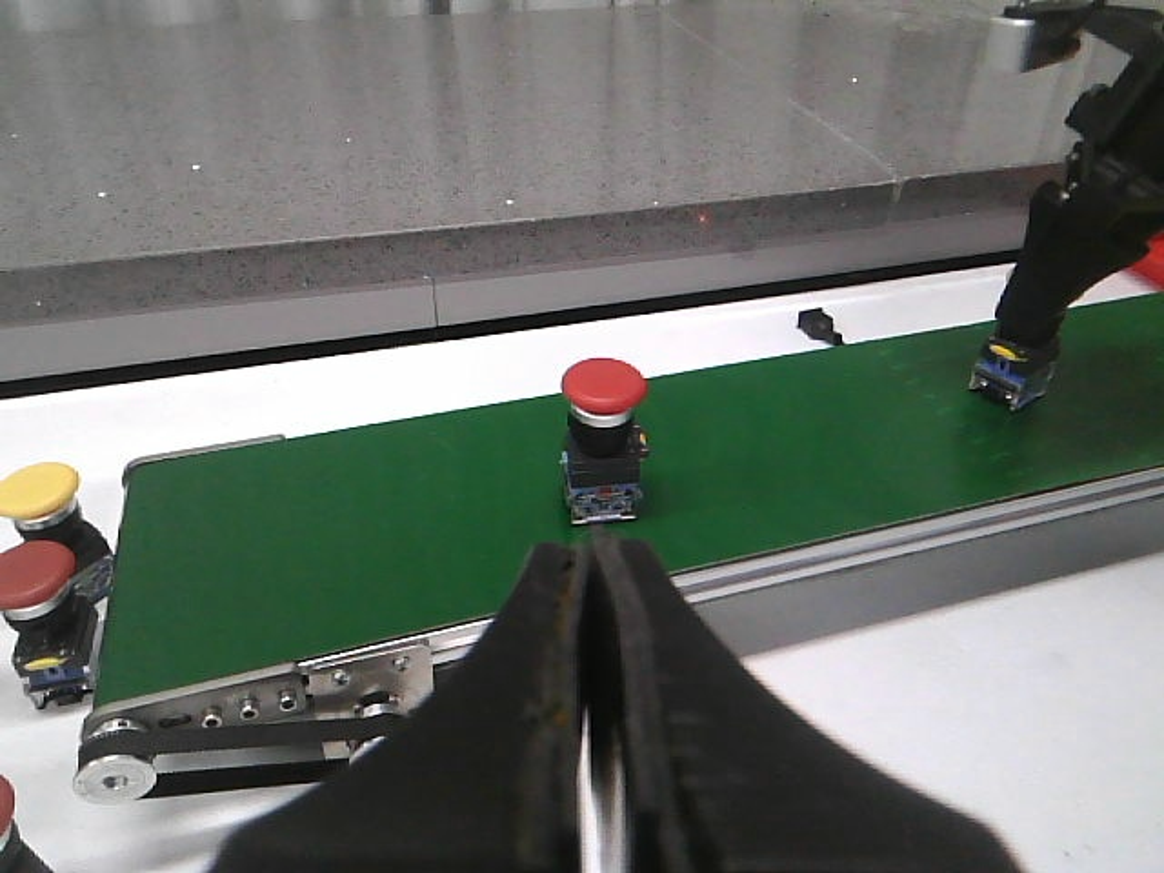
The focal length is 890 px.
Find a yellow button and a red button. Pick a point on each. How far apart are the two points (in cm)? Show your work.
Yellow button: pixel (39, 490), depth ≈ 43.7 cm
Red button: pixel (604, 386), depth ≈ 37.9 cm
Gap in the image plane ≈ 27.8 cm
Depth gap = 43.7 − 37.9 = 5.8 cm
Distance = √(gap in the image plane² + depth gap²) = √(27.8² + 5.8²) = 28.4 cm
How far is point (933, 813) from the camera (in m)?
0.061
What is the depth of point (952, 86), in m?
0.898
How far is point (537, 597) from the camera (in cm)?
10.2
